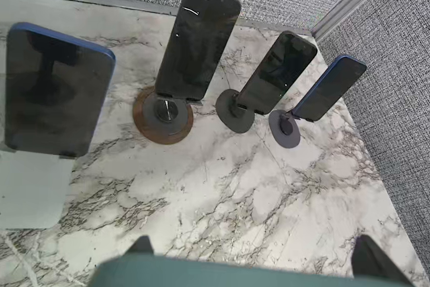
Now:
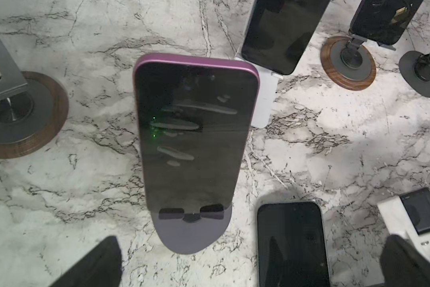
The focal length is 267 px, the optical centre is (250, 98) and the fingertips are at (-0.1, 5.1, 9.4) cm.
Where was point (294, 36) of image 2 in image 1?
[81, 121]
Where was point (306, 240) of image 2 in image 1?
out of view
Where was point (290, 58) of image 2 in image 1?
[81, 139]
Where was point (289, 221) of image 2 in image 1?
out of view
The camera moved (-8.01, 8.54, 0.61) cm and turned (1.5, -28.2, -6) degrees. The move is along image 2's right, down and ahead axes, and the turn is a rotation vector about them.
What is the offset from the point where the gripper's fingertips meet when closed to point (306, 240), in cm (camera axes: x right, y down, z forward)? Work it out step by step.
In image 1: out of view, so can't triangulate
Depth ≈ 29.3 cm
Right of the camera ≈ 6.1 cm
Down from the camera ≈ 14.5 cm
Offset = (right, down, depth) - fingertips = (6.1, 14.5, 29.3) - (-0.1, 5.1, 9.4) = (6.2, 9.4, 19.9) cm
Between the fingers? no
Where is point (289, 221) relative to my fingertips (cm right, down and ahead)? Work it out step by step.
In image 1: out of view, so can't triangulate
Depth ≈ 29.7 cm
Right of the camera ≈ 4.3 cm
Down from the camera ≈ 12.7 cm
Offset = (right, down, depth) - fingertips = (4.3, 12.7, 29.7) - (-0.1, 5.1, 9.4) = (4.4, 7.6, 20.3) cm
Between the fingers? no
